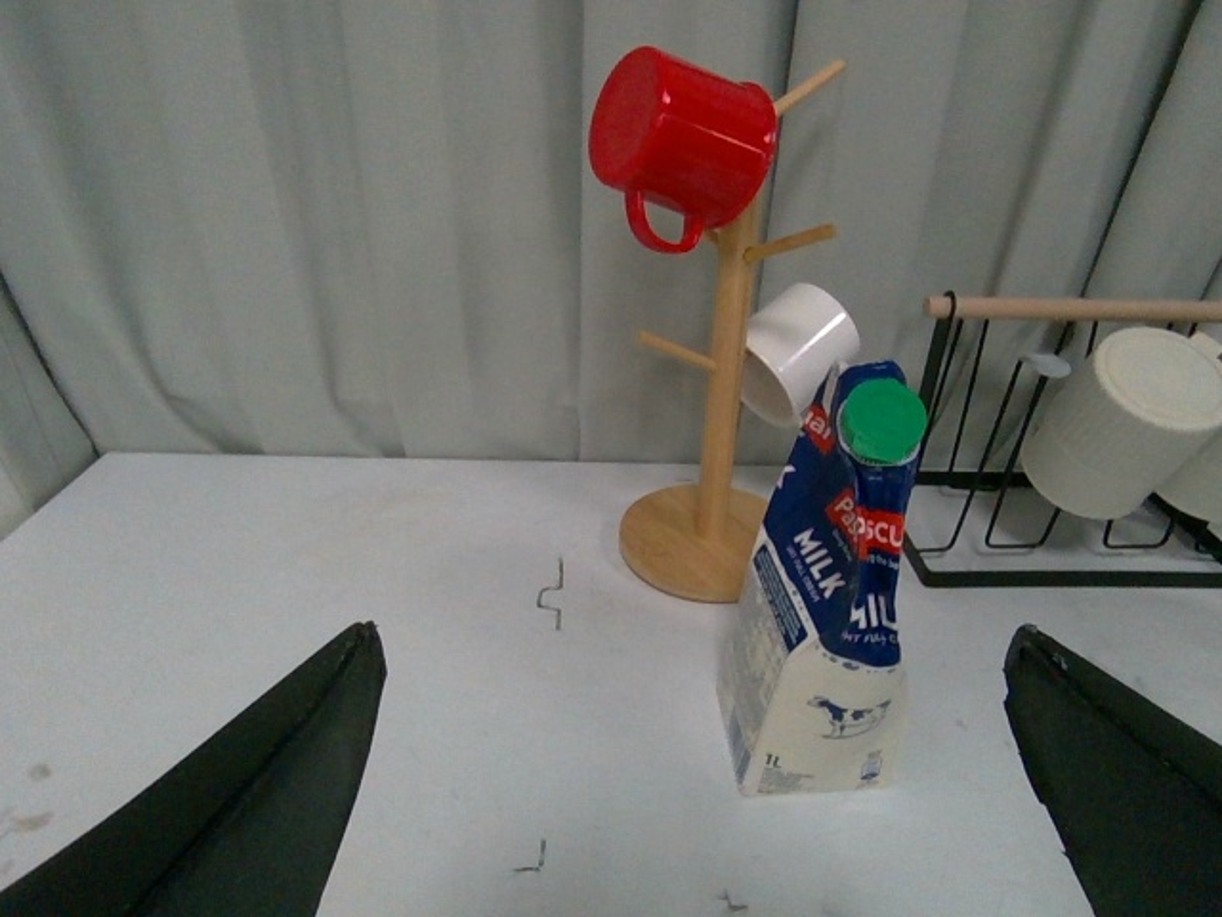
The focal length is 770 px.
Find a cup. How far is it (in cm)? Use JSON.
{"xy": [680, 134], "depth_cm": 35.7}
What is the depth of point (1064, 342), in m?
0.533
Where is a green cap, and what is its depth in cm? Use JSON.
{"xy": [884, 419], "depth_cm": 28.1}
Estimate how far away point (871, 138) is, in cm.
47.2
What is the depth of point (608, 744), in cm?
40.0
